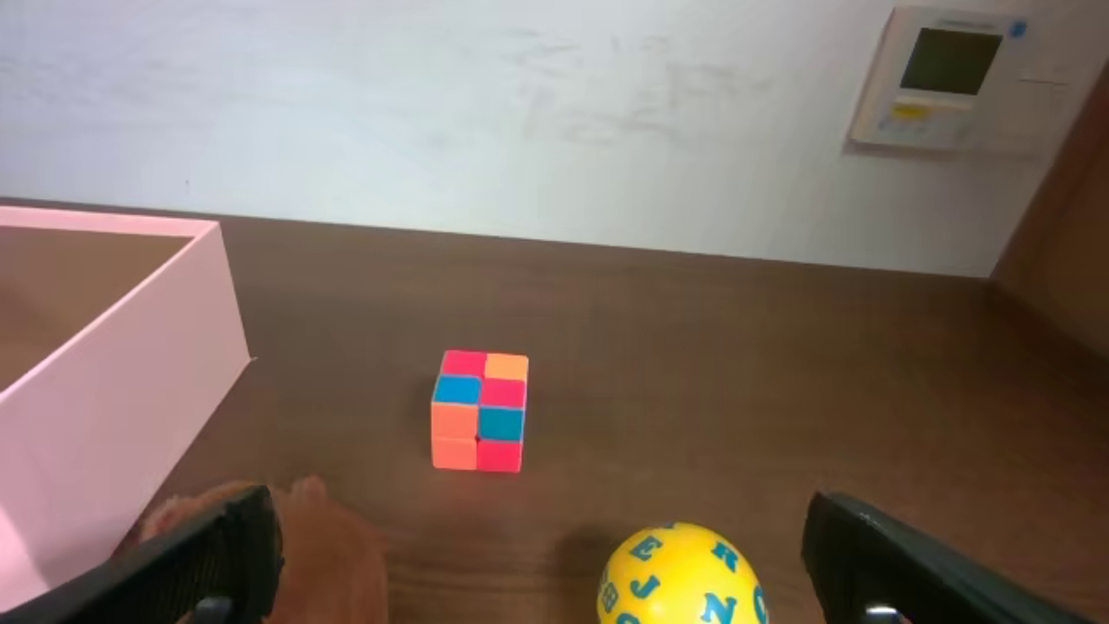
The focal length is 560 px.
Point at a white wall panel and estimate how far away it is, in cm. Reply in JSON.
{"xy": [881, 113], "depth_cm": 55.4}
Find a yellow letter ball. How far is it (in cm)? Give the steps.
Pixel: (683, 578)
Endpoints: (603, 572), (754, 572)
Size in pixels = 754 - 603 = 151 px
Physical size ≈ 5.8 cm
Distance = focal length × physical size / size in pixels = 560 × 5.8 / 151 = 21.5 cm
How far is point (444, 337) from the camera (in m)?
0.44
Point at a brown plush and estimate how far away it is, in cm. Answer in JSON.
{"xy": [312, 546], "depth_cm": 27.4}
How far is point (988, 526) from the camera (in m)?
0.33
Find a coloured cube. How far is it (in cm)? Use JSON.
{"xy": [480, 411], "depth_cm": 30.4}
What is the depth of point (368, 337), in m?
0.43
